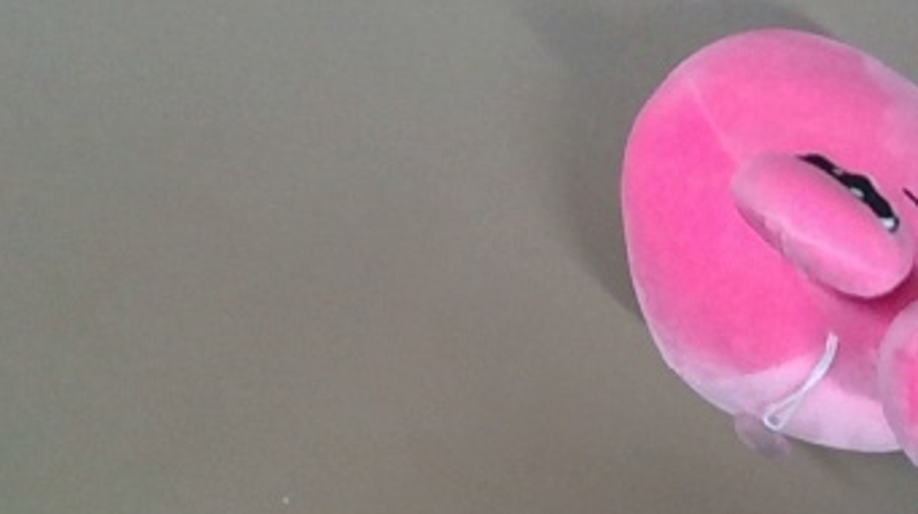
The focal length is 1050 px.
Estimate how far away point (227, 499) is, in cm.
58.2
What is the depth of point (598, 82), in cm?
48.3
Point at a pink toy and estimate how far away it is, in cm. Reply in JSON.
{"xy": [822, 254], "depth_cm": 31.8}
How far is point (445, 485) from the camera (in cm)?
55.8
